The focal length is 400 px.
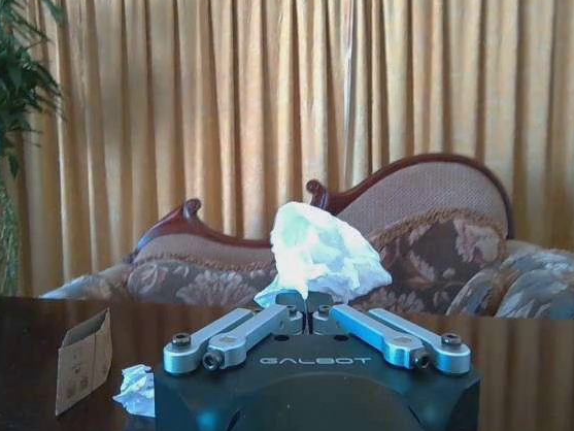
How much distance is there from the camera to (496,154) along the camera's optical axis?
2.132 metres

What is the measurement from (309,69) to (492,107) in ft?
3.240

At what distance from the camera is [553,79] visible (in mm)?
2065

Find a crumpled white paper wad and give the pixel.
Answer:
(316, 252)

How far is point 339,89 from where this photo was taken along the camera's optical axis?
2.189m

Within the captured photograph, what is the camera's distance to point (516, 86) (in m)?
2.084

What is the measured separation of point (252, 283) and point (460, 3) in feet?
5.920

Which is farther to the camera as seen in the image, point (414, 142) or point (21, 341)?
point (414, 142)

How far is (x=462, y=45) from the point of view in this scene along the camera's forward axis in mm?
2111

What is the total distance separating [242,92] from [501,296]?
5.602ft

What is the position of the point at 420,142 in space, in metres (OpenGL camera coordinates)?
(0.730, 0.397, -2.199)

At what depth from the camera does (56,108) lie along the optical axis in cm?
227.9

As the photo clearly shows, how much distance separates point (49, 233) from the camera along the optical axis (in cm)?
250.3

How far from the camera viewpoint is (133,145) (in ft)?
7.853

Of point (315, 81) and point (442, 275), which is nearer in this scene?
point (442, 275)

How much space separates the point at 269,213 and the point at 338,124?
0.629 meters

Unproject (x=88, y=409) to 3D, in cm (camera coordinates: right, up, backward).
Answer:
(-17.4, -17.0, -35.2)

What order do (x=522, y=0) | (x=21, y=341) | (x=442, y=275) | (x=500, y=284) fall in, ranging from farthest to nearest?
(x=522, y=0), (x=442, y=275), (x=500, y=284), (x=21, y=341)
